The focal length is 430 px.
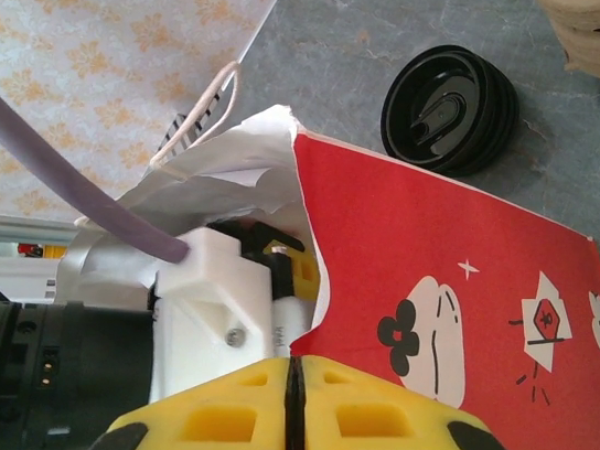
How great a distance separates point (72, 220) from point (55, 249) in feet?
0.20

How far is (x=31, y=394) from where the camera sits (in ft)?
0.47

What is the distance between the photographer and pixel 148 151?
74.1 centimetres

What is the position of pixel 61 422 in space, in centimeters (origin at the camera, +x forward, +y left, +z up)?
(14.7, 8.2, -6.8)

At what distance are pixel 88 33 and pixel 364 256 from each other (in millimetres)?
587

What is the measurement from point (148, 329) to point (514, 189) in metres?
0.27

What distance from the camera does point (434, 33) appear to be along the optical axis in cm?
37.7

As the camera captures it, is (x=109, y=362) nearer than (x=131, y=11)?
Yes

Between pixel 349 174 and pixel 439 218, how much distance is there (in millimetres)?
47

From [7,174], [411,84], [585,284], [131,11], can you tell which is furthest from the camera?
[7,174]

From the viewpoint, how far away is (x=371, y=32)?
0.43 metres

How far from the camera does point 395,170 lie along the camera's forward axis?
143mm

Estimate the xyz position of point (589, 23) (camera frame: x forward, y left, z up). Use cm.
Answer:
(19.5, -13.3, 9.2)

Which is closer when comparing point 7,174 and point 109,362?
point 109,362

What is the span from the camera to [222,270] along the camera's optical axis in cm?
13.4

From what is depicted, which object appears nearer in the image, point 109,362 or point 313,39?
point 109,362

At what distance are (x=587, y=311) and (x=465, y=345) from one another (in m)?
0.12

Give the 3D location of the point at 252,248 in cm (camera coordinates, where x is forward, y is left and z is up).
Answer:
(19.1, 2.1, -1.0)

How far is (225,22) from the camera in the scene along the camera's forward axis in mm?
626

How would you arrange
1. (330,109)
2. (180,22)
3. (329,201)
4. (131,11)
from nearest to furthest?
(329,201)
(330,109)
(131,11)
(180,22)

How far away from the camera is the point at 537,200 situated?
304 mm

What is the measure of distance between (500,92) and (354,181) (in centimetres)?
21.2

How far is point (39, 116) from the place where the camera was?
2.004 feet
